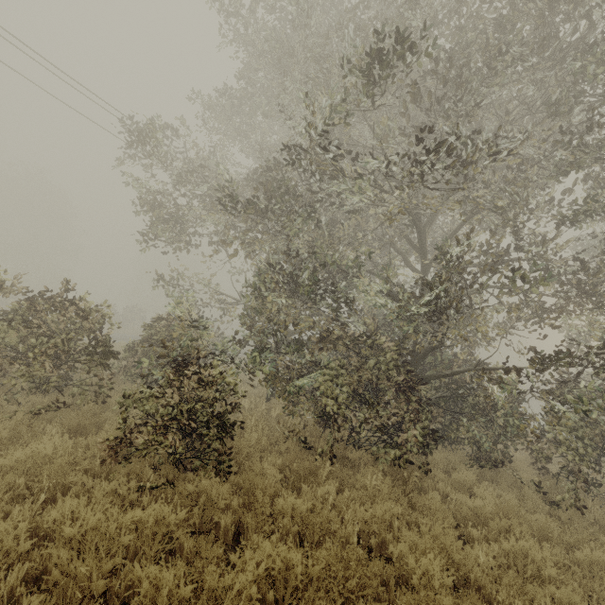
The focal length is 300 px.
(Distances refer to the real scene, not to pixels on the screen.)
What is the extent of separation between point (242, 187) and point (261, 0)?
5758 millimetres

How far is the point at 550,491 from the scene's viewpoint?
7777mm

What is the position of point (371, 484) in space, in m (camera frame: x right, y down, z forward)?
(1.27, 3.34, 5.55)

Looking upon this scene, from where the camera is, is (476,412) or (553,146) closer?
(553,146)

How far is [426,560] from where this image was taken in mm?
3746

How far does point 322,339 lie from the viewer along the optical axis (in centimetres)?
722

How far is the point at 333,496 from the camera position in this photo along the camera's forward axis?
5.30 meters

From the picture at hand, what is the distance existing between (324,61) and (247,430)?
9.90 meters

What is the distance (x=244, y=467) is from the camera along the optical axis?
6.21 m

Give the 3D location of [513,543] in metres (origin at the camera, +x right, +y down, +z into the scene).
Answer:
(3.28, 3.74, 4.70)

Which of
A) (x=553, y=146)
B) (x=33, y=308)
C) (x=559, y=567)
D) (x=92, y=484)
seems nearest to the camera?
(x=92, y=484)

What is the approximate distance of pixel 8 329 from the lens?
647 centimetres

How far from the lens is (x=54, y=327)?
23.9 ft

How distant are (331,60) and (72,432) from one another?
10395 mm

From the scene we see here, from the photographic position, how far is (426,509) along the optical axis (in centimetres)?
568

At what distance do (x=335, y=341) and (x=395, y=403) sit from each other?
202 cm

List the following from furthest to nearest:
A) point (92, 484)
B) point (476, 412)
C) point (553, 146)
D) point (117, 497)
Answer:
point (476, 412) > point (553, 146) > point (92, 484) > point (117, 497)

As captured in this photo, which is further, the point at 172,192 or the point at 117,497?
the point at 172,192

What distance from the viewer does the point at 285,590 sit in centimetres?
333

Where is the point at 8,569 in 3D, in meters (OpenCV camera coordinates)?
(-2.98, 2.70, 3.06)

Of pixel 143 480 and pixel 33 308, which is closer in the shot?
pixel 143 480
